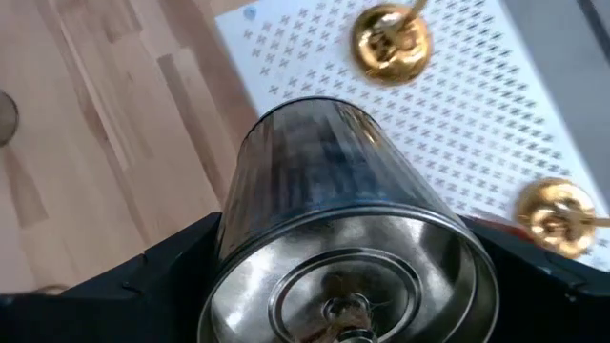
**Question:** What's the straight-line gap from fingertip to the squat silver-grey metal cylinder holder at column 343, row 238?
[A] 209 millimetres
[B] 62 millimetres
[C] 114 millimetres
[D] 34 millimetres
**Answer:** [D]

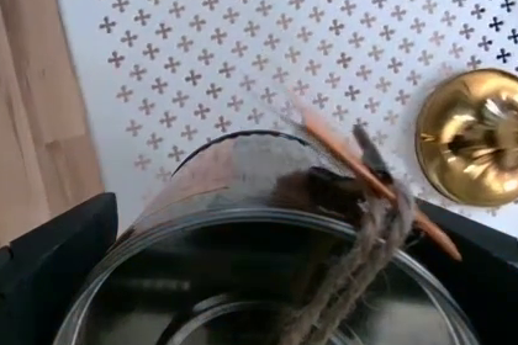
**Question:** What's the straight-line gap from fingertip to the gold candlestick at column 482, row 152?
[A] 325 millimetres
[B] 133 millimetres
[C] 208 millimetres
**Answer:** [B]

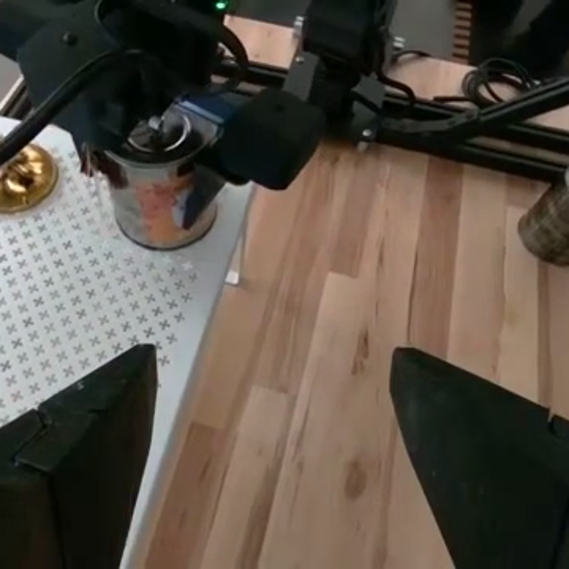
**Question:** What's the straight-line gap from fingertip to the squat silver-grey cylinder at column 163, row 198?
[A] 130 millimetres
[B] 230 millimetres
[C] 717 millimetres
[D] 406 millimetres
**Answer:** [B]

